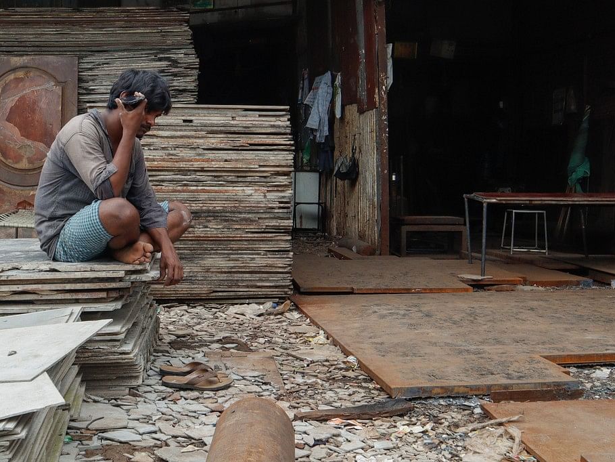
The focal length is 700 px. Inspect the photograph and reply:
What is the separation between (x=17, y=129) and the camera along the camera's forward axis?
297 inches

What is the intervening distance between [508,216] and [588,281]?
6157 mm

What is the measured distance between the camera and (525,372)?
3638 millimetres

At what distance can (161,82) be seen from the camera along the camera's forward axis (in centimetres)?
361

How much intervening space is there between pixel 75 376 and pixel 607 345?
10.1ft

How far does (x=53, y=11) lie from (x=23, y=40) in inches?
18.9

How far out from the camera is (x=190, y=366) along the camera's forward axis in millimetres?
3848

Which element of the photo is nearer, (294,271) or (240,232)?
(240,232)

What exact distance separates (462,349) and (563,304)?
1.92 m

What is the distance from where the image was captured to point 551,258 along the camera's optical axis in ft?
27.7

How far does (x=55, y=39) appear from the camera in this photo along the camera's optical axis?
312 inches

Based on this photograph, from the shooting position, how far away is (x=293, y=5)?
494 inches

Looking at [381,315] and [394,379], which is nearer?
[394,379]

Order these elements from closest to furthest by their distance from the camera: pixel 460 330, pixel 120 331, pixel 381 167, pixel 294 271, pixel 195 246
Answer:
pixel 120 331 < pixel 460 330 < pixel 195 246 < pixel 294 271 < pixel 381 167

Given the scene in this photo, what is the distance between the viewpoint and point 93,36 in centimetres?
797

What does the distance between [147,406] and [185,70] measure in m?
5.16

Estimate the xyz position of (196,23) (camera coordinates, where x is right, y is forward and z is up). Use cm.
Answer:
(-190, 1193, 355)

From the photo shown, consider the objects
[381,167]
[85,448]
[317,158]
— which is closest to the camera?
[85,448]

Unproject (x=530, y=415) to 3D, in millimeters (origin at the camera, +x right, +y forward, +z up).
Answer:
(981, 3105, -813)

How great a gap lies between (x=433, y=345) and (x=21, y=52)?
19.9 feet

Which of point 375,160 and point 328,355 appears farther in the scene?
point 375,160

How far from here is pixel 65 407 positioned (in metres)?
2.77

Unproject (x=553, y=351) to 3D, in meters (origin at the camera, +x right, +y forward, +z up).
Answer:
(1.43, 4.10, -0.70)
